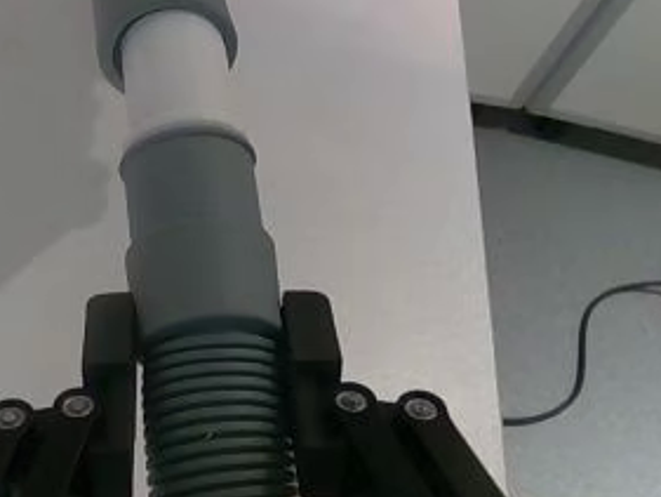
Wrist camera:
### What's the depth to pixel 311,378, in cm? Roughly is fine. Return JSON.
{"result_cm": 17}

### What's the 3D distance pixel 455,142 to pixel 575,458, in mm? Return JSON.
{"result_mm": 853}

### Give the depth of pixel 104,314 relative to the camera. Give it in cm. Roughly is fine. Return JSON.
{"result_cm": 17}

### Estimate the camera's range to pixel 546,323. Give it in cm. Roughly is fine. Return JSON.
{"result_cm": 127}

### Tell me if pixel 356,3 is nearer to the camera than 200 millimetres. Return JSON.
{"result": false}

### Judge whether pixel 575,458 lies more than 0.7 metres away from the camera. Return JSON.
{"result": true}

